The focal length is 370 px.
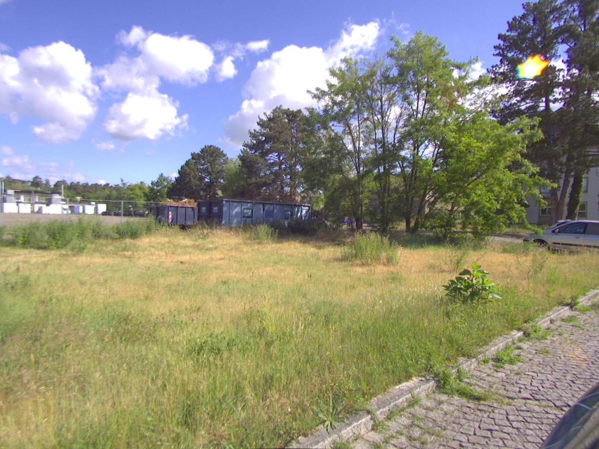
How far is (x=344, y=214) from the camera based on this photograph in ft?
66.0

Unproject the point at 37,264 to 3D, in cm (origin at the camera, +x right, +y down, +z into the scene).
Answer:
(-645, 95, 896)

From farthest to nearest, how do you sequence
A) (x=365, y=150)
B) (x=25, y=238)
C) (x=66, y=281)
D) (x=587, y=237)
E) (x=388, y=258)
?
(x=365, y=150)
(x=587, y=237)
(x=25, y=238)
(x=388, y=258)
(x=66, y=281)

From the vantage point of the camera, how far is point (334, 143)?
19.4 m

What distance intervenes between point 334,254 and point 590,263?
695cm

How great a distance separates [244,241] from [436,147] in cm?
1016

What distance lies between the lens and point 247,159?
186ft

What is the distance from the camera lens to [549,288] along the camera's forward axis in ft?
25.0

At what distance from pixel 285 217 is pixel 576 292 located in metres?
16.0

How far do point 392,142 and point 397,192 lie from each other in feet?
11.6

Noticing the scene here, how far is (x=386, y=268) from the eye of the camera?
33.4ft

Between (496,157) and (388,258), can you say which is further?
(496,157)

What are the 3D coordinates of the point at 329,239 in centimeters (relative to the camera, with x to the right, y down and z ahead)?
(133, 64, 1661)

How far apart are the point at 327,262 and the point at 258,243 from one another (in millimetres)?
4620

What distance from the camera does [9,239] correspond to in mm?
11788

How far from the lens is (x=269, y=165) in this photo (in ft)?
209

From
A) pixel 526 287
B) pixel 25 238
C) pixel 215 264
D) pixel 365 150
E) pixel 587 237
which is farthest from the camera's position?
pixel 365 150

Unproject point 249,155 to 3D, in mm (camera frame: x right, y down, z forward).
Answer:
(-7571, -10126, 56320)

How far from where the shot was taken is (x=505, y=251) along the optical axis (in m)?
15.2

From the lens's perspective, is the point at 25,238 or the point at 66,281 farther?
the point at 25,238

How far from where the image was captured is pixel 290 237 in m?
18.2

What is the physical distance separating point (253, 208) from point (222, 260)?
942cm

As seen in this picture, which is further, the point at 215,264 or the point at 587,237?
the point at 587,237
